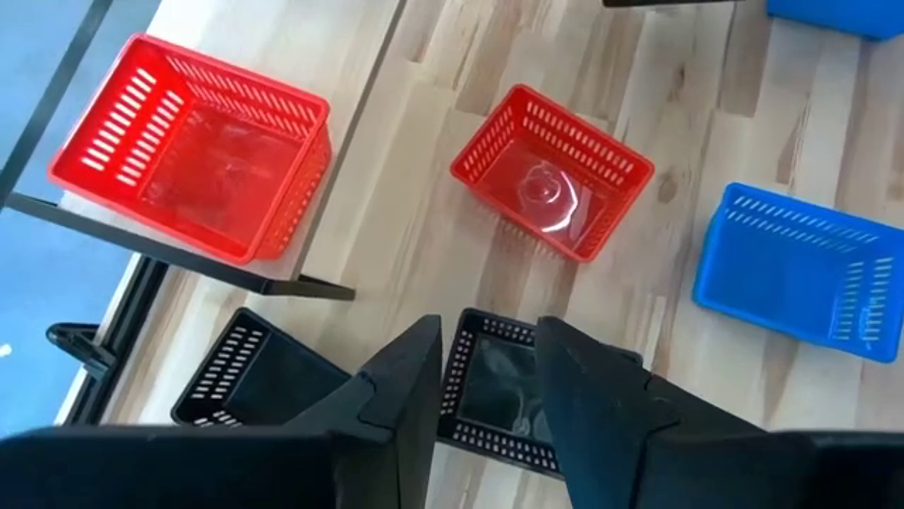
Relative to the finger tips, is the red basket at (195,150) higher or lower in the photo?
higher
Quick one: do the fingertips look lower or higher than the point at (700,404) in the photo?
higher
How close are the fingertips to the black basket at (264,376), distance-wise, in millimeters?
406 millimeters
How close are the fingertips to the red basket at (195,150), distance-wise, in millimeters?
328 millimeters
